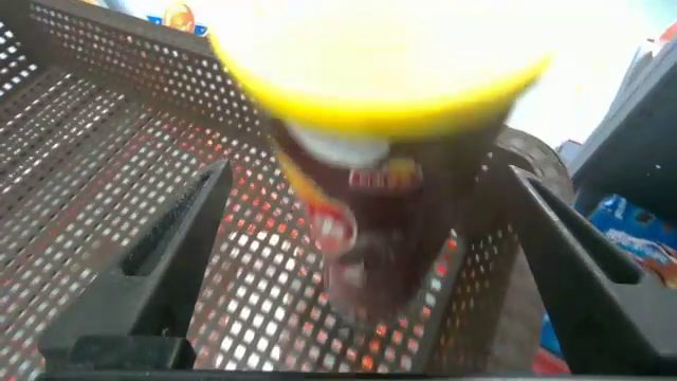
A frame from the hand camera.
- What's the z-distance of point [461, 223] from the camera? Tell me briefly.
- 10.4 inches, roughly.
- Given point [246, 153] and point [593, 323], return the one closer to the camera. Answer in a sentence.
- It's point [593, 323].
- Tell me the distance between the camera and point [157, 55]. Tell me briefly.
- Depth: 12.4 inches.
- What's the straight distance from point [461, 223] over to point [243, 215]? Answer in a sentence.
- My estimate is 7.0 inches.
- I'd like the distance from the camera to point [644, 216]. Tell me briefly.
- Close to 17.2 inches.
